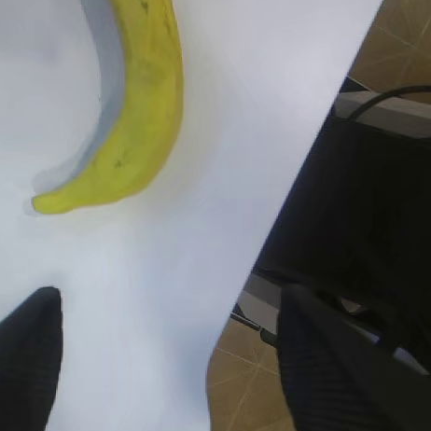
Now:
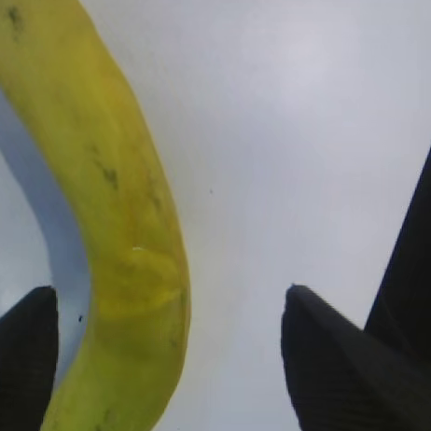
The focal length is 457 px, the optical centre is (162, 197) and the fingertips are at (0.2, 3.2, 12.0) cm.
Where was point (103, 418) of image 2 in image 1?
[122, 156]
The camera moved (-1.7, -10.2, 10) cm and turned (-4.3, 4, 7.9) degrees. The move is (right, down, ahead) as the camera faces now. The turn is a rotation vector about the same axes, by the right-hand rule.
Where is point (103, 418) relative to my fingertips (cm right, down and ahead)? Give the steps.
Match in image 1: (122, 156)
Lens distortion: small
With the camera's turn undone = (122, 156) rotated by (4.3, -4, -7.9) degrees = (81, 129)
Parallax in y = 129 - 418 = -289 px
Pixels from centre = 129 - 197 = -68 px
Depth = (focal length * move down - pixels from centre * move ahead) / parallax = (457 * (-10.2) - (-68) * 10) / (-289) = (-4661.4 - (-680)) / (-289) = -3981.4 / (-289) = 13.8 cm
Right of the camera = (x - centre x) * depth / focal length = (103 - 162) * 13.8 / 457 = -1.8 cm
Down from the camera = (y - centre y) * depth / focal length = (418 - 197) * 13.8 / 457 = 6.7 cm
From the fingertips = (right, down, depth) - fingertips = (-1.8, 6.7, 13.8) - (0.2, 3.2, 12.0) = (-2.0, 3.5, 1.8) cm
Between the fingers? no
